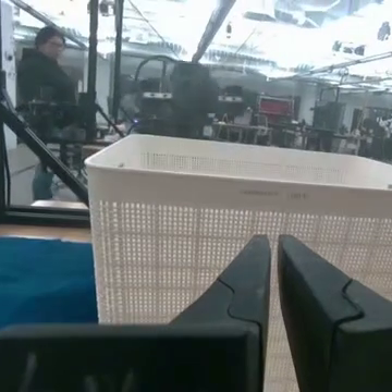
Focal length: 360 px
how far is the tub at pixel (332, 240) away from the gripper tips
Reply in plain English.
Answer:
Distance from the claw tips to the tub at pixel (332, 240) is estimated at 7.5 in.
